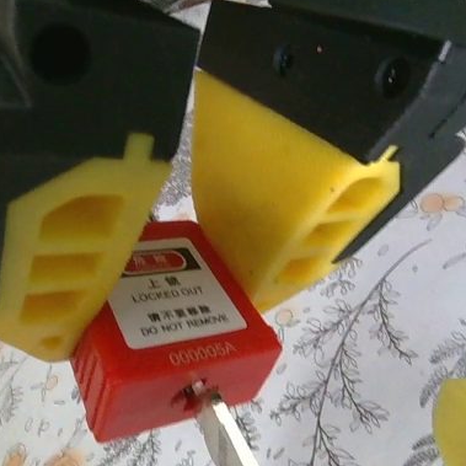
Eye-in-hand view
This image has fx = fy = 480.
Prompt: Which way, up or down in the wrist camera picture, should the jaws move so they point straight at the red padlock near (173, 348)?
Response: up

